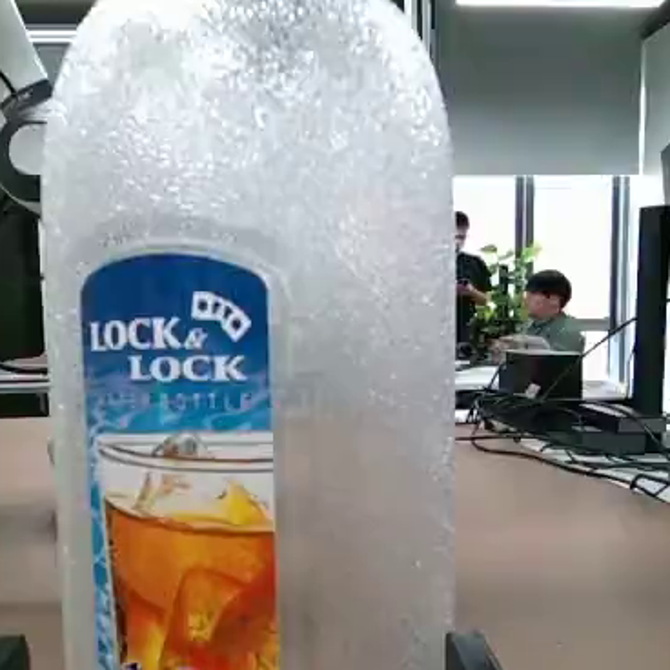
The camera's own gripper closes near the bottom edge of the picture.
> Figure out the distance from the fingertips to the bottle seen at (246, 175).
~99 mm
